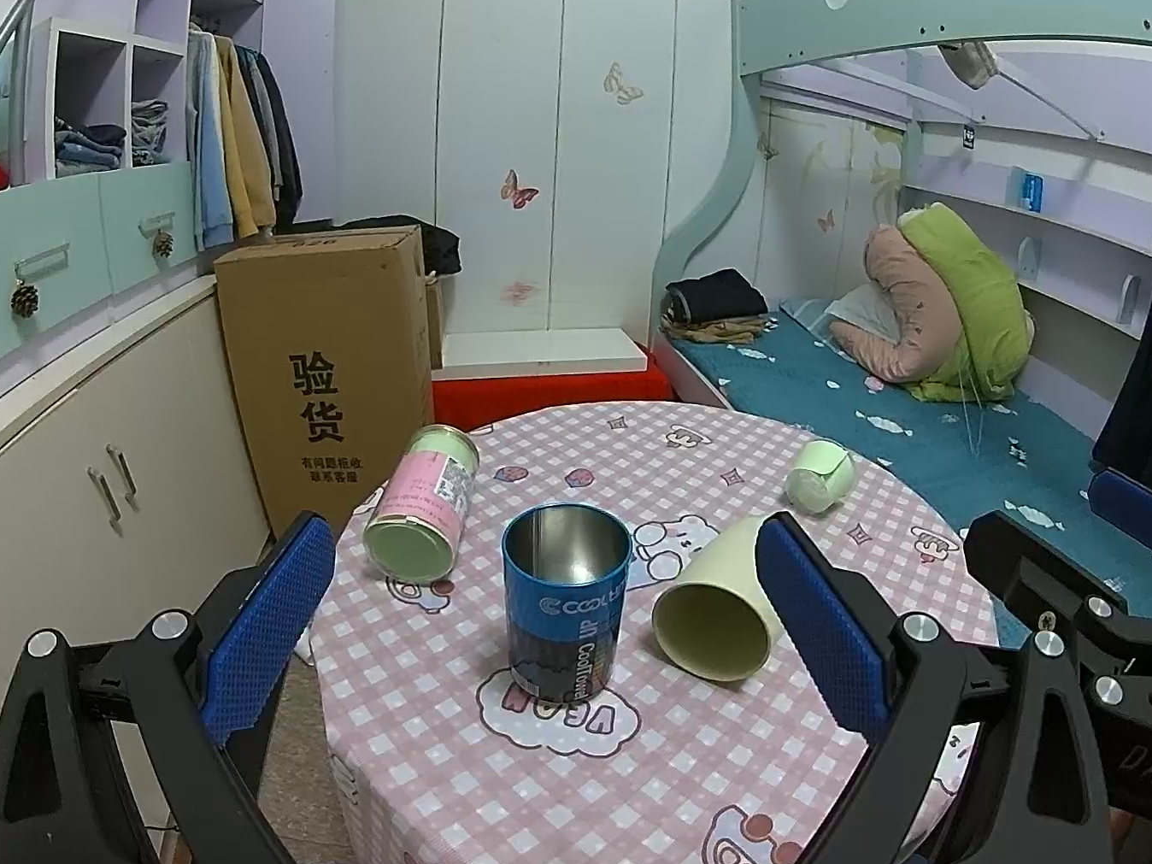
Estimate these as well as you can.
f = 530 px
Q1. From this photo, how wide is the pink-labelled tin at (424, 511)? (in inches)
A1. 2.6 inches

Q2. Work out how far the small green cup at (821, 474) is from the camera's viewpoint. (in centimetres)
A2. 41.3 centimetres

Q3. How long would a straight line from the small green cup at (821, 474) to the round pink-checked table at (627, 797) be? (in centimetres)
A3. 31.6 centimetres

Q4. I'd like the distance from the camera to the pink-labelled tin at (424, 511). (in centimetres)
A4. 35.6 centimetres

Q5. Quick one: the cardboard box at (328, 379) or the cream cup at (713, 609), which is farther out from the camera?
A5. The cardboard box

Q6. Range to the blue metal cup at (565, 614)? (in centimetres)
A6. 23.6 centimetres

